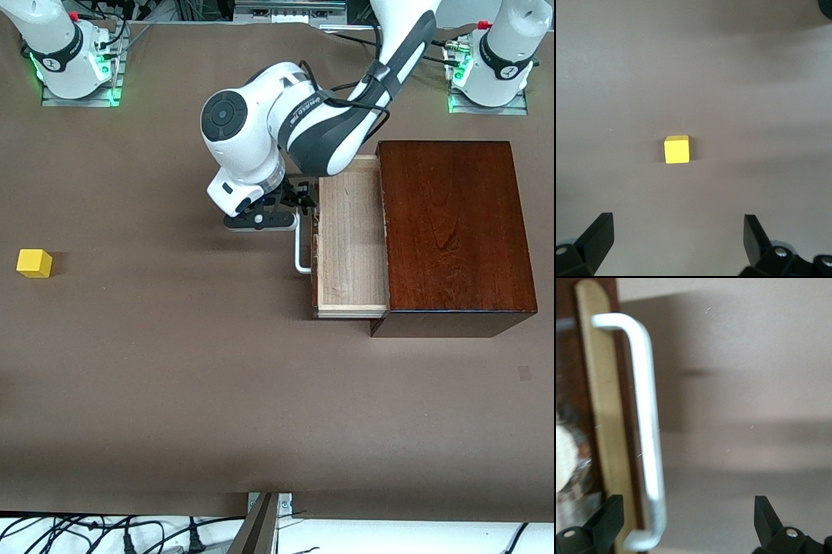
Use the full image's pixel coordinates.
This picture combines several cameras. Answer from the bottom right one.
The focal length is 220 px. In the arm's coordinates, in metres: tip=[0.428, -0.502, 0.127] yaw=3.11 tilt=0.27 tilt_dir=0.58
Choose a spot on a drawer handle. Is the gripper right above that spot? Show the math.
Drawer handle: pixel (648, 433)
Where the gripper would land: (718, 440)
Error right in the image ~ -0.024 m
Error up in the image ~ 0.056 m
Image right, in the arm's axes = (cos(yaw), sin(yaw)) = (cos(3.11), sin(3.11)) = (-1.000, 0.032)
Image up, in the arm's axes = (-sin(yaw), cos(yaw)) = (-0.032, -1.000)
Move = error right * image right + error up * image up = -0.024 * (-1.000, 0.032) + 0.056 * (-0.032, -1.000) = (0.022, -0.057) m
Goal = tip + move = (0.428, -0.502) + (0.022, -0.057) = (0.450, -0.559) m
Distance to move = sqrt(0.022**2 + (-0.057)**2) = 0.061 m
Lined up (within 0.02 m)? 0.061 >= 0.02, so no
